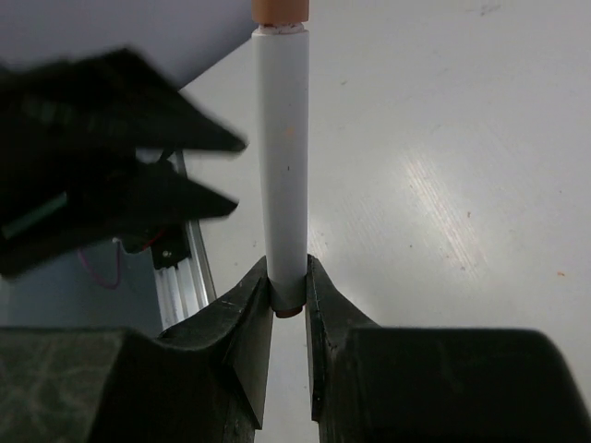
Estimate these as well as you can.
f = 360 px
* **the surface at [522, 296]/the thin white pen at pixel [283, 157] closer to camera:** The thin white pen at pixel [283, 157]
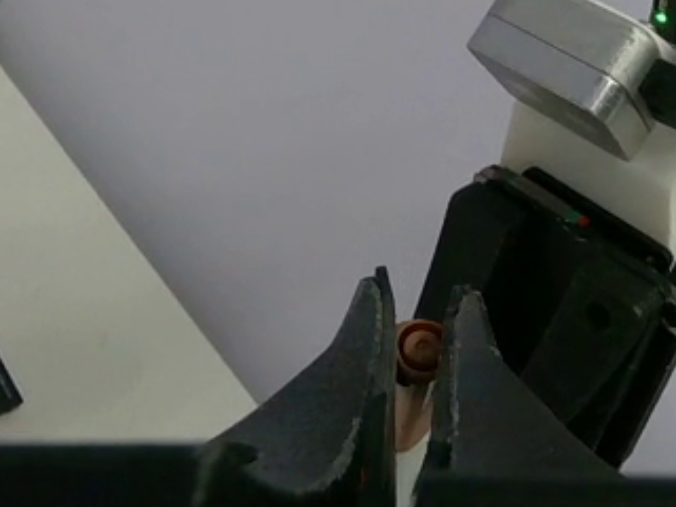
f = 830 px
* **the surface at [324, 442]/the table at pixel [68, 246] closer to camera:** The surface at [324, 442]
